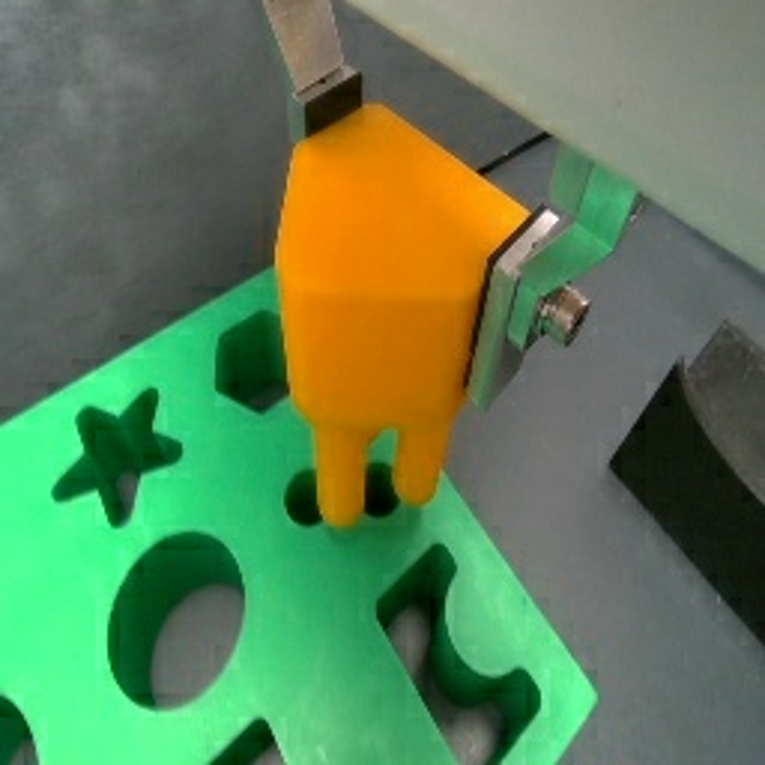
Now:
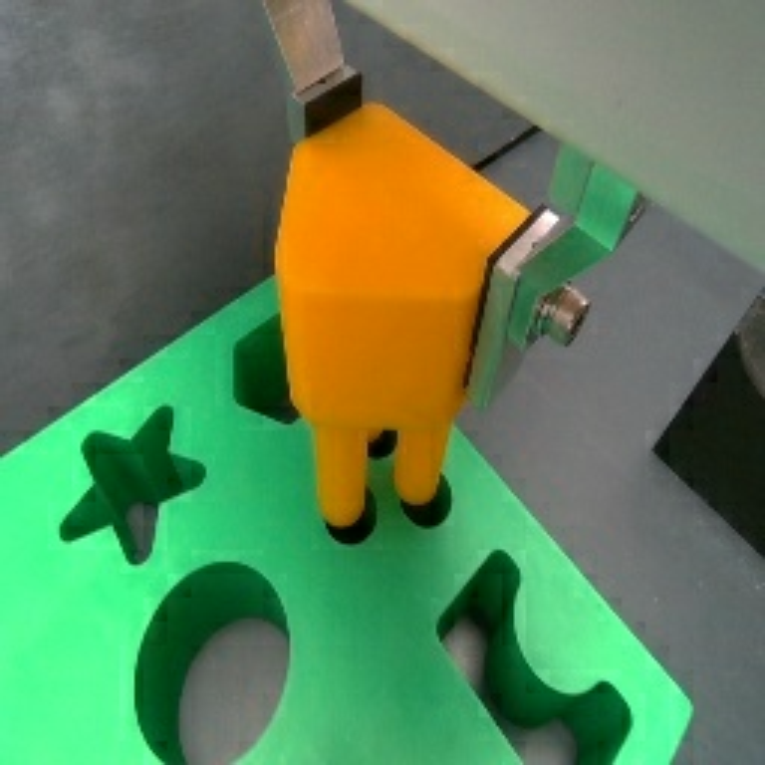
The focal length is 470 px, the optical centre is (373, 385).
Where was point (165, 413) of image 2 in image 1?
[151, 395]
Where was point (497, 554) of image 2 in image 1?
[437, 547]
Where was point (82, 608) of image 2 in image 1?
[68, 560]
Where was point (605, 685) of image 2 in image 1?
[521, 671]
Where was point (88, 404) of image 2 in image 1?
[85, 380]
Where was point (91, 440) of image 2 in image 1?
[84, 414]
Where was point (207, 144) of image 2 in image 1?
[206, 146]
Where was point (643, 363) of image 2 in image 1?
[609, 381]
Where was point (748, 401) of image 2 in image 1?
[687, 428]
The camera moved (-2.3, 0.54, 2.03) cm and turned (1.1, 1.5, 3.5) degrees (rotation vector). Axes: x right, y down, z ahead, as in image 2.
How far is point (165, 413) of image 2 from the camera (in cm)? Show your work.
In image 1: (151, 395)
Lens distortion: small
With the camera's turn undone = (151, 395) rotated by (-1.1, -1.5, -3.5) degrees = (137, 418)
Parallax in x = 137 - 165 = -28 px
Pixels from centre = 137 - 373 = -236 px
Depth = (focal length × move right - pixels from centre × move ahead) / parallax = (470 × (-2.3) - (-236) × 2.03) / (-28) = (-1081 - (-479.08)) / (-28) = -601.92 / (-28) = 21.5 cm
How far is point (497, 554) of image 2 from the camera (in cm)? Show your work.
In image 1: (437, 547)
Lens distortion: small, but non-square pixels can throw off triangulation
Depth ≈ 18.7 cm
